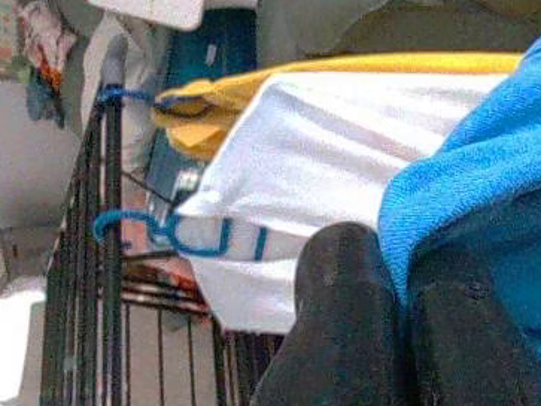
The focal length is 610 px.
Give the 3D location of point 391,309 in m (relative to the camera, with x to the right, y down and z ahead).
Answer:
(0.015, 0.013, 0.072)

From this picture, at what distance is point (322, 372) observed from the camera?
6.2 cm

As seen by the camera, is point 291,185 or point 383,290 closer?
point 383,290

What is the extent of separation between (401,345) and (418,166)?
3.3 centimetres

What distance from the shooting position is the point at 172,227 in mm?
695

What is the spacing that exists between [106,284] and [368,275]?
2.061ft

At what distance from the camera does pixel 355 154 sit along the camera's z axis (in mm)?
700

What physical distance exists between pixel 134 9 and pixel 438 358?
114.2 centimetres

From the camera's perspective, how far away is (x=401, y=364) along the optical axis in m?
0.07

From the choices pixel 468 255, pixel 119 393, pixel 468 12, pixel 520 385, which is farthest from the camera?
pixel 468 12

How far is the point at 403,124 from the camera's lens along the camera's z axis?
0.70 m

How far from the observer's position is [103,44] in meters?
1.26

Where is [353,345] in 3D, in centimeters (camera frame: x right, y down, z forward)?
(0.9, 1.6, 6.5)

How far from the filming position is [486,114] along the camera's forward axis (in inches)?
3.81

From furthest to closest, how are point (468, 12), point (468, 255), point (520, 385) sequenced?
point (468, 12)
point (468, 255)
point (520, 385)

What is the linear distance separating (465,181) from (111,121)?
73.3 centimetres

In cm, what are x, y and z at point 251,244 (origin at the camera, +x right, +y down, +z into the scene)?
(-2.2, 5.0, 72.3)

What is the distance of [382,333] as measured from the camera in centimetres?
6.7

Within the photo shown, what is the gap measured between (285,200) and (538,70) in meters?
0.61

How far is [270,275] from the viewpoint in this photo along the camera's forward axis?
719 millimetres

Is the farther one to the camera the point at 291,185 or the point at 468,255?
the point at 291,185

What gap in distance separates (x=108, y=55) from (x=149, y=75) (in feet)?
1.59

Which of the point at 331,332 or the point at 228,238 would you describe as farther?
the point at 228,238
